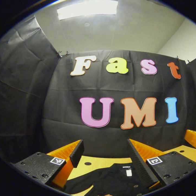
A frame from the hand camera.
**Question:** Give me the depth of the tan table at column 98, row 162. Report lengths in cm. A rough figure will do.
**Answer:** 49

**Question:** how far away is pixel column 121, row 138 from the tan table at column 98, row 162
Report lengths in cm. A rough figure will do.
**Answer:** 30

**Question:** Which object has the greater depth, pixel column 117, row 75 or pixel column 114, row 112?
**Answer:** pixel column 117, row 75

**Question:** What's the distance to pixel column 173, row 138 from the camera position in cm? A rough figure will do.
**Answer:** 46

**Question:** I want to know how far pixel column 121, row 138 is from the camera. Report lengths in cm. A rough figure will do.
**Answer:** 62

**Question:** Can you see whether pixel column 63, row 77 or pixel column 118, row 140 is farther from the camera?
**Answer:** pixel column 63, row 77

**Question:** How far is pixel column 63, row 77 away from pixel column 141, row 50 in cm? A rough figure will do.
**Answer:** 196

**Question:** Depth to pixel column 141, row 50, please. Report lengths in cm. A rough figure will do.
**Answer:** 165

